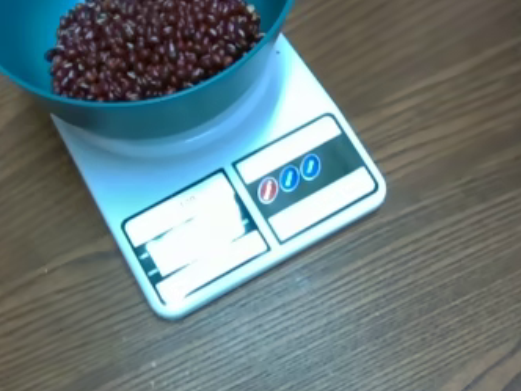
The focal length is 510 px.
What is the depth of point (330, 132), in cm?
30.0
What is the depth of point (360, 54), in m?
0.339
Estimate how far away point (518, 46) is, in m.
0.333
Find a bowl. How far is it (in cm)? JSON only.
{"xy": [16, 5], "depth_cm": 28.1}
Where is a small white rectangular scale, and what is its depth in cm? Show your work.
Location: (222, 195)
Endpoints: (106, 223), (332, 104)
Size in the image = √((332 − 106)² + (223 − 104)²) = 255 px
Real size ≈ 15.1 cm
Depth = focal length × real size / size in the image = 510 × 15.1 / 255 = 30.2 cm
